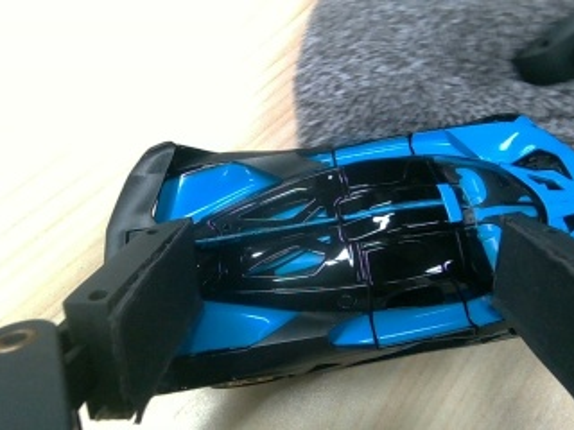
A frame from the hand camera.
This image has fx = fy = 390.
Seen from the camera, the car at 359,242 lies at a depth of 0.09 meters.
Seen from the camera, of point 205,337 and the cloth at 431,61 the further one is the cloth at 431,61.
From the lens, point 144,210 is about 0.10 meters away.
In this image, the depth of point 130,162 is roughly 0.16 meters.
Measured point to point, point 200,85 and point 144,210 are 0.09 meters apart.
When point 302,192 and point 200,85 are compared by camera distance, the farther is point 200,85.
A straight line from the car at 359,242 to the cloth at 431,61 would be 0.10 meters long.
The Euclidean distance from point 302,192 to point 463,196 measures 0.04 meters.
